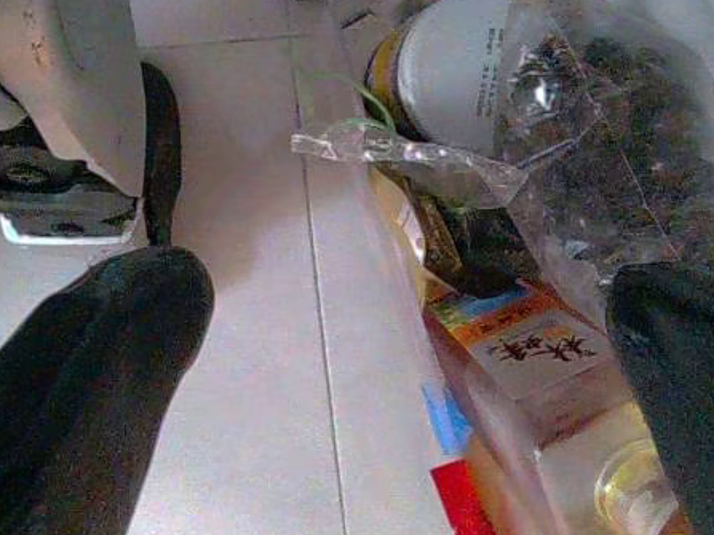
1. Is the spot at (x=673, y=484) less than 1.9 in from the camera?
No.
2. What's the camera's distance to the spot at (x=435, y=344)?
Roughly 304 mm.
